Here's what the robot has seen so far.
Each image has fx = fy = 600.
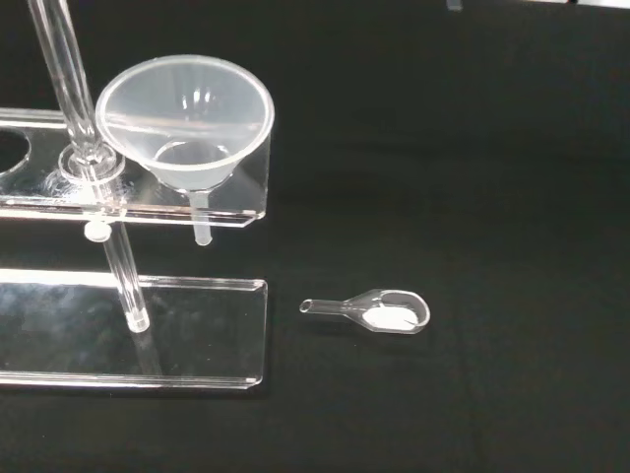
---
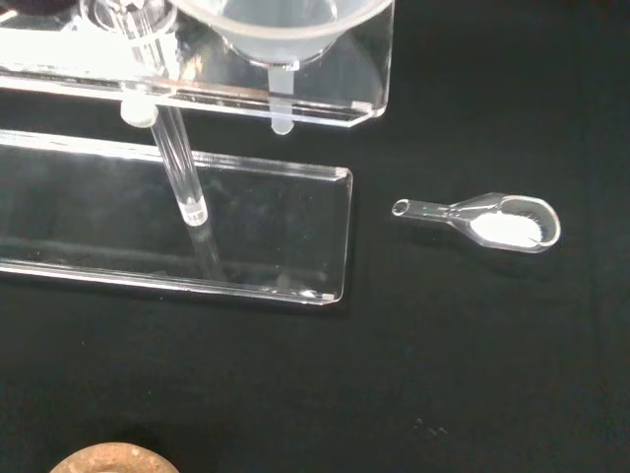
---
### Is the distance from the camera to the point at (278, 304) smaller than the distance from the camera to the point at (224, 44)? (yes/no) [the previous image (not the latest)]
Yes.

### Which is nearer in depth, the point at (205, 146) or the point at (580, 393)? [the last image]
The point at (580, 393).

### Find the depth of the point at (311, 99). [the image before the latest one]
68.3 cm.

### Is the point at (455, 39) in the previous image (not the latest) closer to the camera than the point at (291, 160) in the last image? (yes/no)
No.

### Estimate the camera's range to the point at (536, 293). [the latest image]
38.1 cm.

